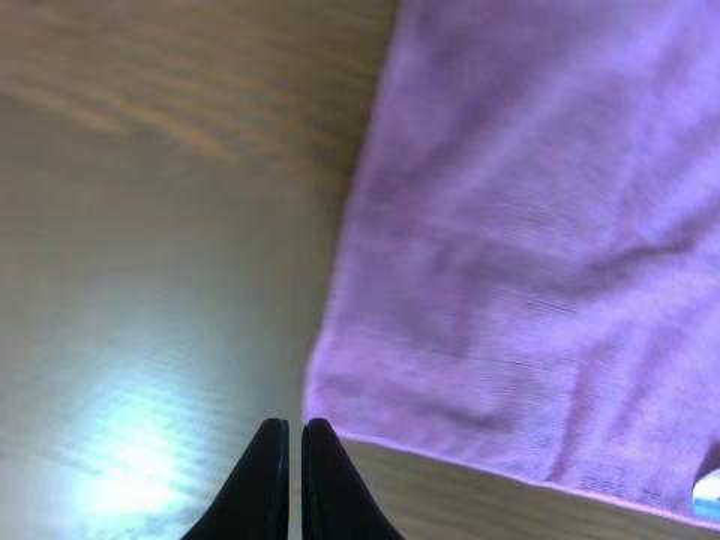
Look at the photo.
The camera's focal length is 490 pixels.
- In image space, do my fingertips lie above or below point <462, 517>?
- above
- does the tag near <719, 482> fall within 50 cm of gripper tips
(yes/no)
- yes
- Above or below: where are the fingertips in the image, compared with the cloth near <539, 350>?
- below
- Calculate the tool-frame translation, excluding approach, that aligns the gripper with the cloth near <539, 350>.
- right by 13.8 cm and down by 8.6 cm
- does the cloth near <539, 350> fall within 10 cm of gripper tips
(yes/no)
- no
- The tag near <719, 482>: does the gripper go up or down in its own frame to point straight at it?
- down
